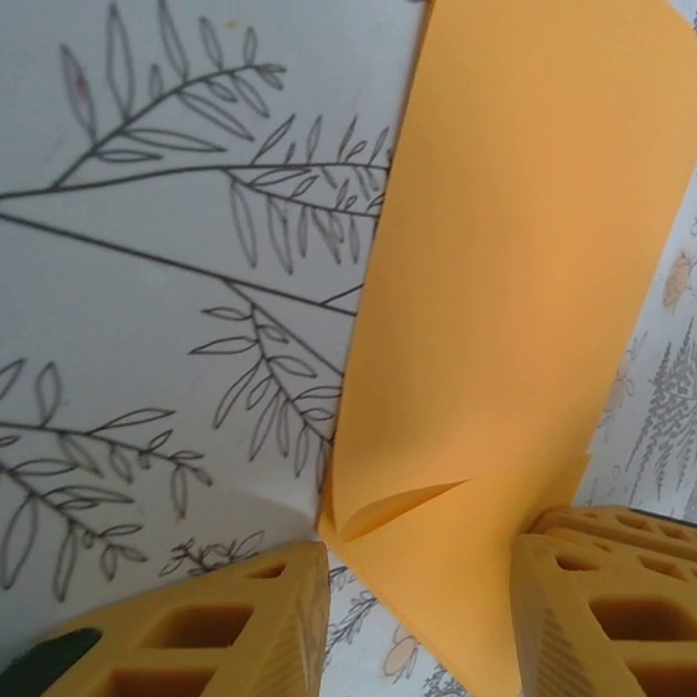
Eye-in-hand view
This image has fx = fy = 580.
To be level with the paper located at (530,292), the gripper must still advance 4 centimeters.
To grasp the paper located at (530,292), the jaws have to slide right.
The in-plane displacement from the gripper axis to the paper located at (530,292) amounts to 2 centimeters right and 3 centimeters up.
